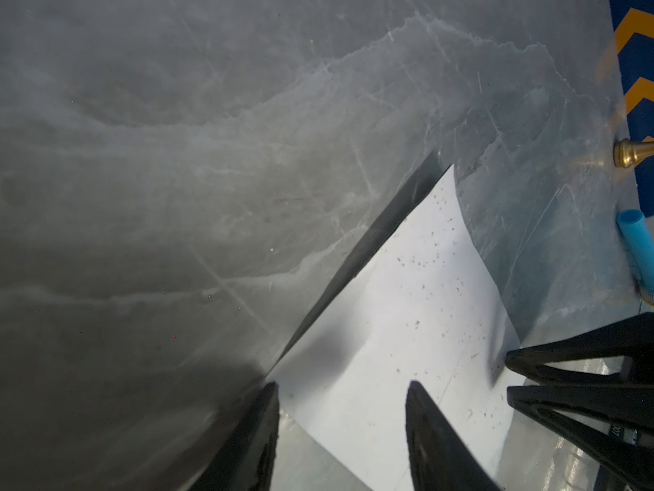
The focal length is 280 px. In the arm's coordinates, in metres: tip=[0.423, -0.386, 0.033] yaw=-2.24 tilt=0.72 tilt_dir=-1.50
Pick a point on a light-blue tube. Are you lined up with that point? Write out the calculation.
Light-blue tube: at (644, 255)
Going straight down, the gripper lands at: (323, 377)
Error right in the picture ~ 0.426 m
Error up in the picture ~ 0.031 m
Picture right, in the arm's axes = (cos(yaw), sin(yaw)) = (cos(-2.24), sin(-2.24)) = (-0.620, -0.784)
Picture up, in the arm's axes = (-sin(yaw), cos(yaw)) = (0.784, -0.620)
Move = error right * picture right + error up * picture up = 0.426 * (-0.620, -0.784) + 0.031 * (0.784, -0.620) = (-0.240, -0.353) m
Goal = tip + move = (0.423, -0.386) + (-0.240, -0.353) = (0.183, -0.739) m
Distance to move = sqrt((-0.240)**2 + (-0.353)**2) = 0.427 m
Lined up (within 0.02 m)? 0.427 >= 0.02, so no
